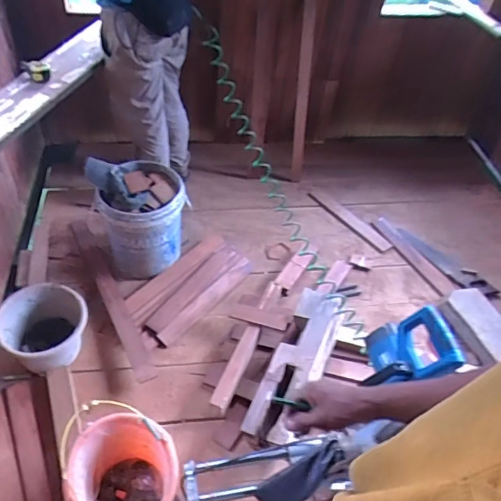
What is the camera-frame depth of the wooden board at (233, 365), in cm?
149.6
